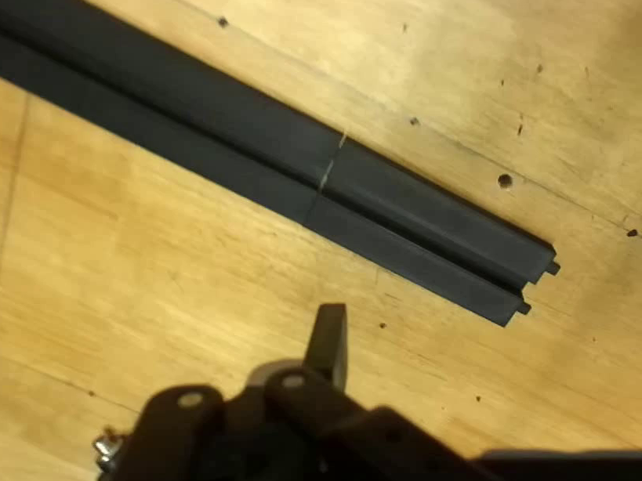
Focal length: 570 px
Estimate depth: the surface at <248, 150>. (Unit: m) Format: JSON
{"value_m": 0.376}
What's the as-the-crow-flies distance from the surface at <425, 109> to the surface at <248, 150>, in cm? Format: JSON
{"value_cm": 11.5}
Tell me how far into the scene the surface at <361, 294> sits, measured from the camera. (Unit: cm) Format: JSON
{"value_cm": 40.8}
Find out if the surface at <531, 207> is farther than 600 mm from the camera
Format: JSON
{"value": false}
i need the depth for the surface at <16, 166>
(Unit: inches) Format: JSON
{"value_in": 16.5}
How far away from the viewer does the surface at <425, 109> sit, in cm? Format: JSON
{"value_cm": 34.9}
